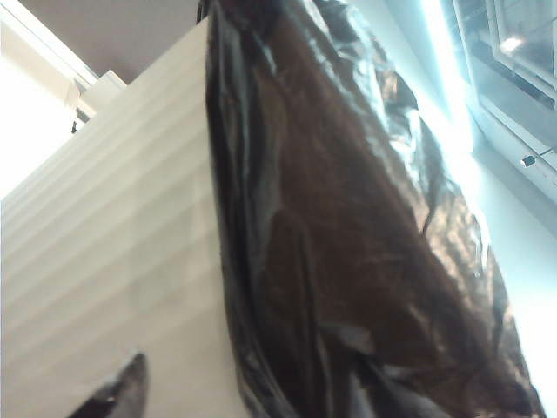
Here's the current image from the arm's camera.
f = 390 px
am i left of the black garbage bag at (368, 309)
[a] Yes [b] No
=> [a] Yes
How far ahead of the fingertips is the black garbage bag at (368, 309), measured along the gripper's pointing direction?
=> 0.6 centimeters
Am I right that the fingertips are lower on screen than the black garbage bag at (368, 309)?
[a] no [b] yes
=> [b] yes
